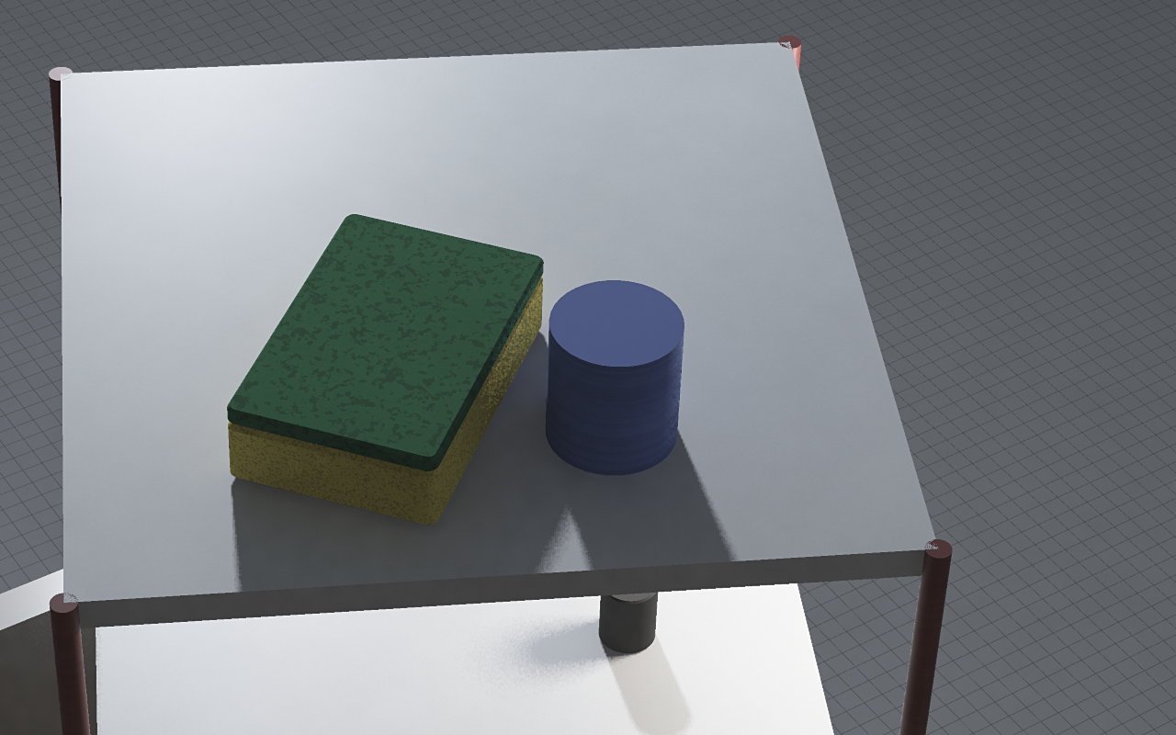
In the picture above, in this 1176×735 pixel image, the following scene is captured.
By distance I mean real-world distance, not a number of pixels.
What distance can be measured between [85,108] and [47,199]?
76.86 inches

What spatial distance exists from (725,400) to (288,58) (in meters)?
2.264

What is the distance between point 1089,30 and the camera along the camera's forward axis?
11.019 feet

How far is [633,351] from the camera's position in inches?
39.65

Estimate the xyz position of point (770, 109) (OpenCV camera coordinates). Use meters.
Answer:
(0.065, -0.091, 1.180)

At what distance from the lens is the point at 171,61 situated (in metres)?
3.265

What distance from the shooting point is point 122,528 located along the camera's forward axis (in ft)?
3.297

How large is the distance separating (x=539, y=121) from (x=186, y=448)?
0.678 feet

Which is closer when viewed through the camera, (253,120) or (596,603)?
(253,120)

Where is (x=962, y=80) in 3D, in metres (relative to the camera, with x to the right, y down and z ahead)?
(0.370, -0.284, 3.285)

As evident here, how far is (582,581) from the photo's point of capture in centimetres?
100.0

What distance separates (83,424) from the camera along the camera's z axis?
3.413 ft

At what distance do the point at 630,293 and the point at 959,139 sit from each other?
2218 millimetres

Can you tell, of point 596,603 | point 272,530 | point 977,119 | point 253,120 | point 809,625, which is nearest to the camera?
point 272,530

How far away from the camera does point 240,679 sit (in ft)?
3.973

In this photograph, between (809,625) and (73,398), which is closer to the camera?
(73,398)

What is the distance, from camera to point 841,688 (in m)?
2.645

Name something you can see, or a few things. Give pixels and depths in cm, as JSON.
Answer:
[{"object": "cylinder", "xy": [614, 377], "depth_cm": 100.4}]
